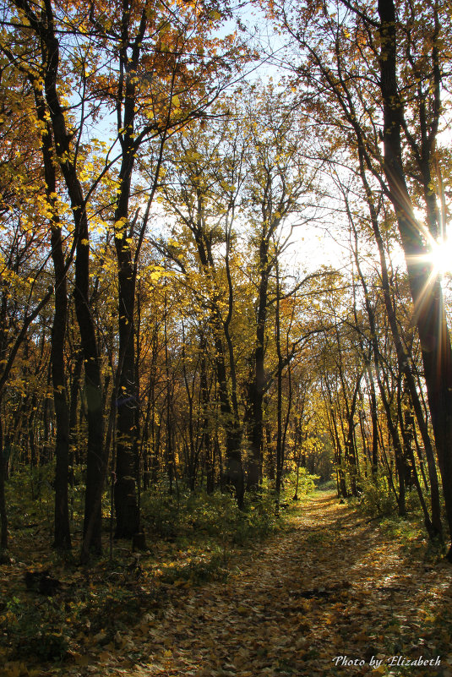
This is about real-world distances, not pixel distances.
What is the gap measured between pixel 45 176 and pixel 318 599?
344 inches

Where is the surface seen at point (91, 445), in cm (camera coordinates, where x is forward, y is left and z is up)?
(703, 242, -194)

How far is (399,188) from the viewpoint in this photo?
7.16 meters

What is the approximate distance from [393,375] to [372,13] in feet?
26.4

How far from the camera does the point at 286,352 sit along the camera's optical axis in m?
16.9

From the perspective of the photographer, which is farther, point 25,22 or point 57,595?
point 25,22

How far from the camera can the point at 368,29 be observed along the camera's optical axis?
7312mm

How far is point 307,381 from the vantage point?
28.3m

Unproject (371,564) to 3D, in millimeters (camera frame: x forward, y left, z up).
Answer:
(7387, -2754, -4275)

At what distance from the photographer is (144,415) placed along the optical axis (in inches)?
920

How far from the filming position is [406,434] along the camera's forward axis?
37.3ft

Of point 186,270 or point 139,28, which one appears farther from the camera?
point 186,270

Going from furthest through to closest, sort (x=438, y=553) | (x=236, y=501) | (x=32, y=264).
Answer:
1. (x=32, y=264)
2. (x=236, y=501)
3. (x=438, y=553)

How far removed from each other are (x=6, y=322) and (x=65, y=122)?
5366 mm

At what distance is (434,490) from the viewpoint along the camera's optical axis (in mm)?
8016

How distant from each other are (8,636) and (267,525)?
29.9ft

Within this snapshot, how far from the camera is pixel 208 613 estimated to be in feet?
17.0

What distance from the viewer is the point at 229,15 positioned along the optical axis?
5.42 metres

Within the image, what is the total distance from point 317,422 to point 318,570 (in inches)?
949

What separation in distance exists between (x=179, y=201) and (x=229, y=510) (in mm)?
11055

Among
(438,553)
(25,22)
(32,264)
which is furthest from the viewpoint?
(32,264)

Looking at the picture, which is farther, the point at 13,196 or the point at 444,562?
the point at 13,196

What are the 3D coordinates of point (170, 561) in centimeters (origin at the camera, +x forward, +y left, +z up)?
(732, 105, -419)
